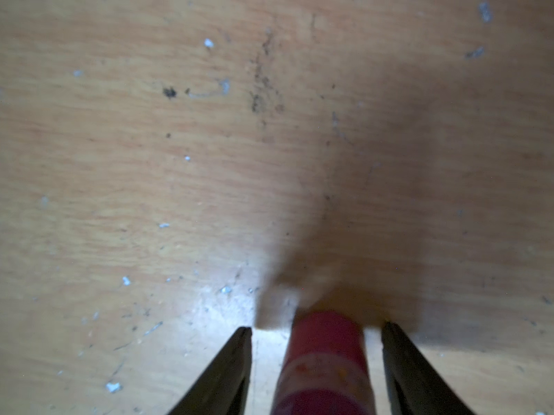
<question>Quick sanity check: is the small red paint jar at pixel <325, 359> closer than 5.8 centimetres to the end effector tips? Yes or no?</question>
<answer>Yes.</answer>
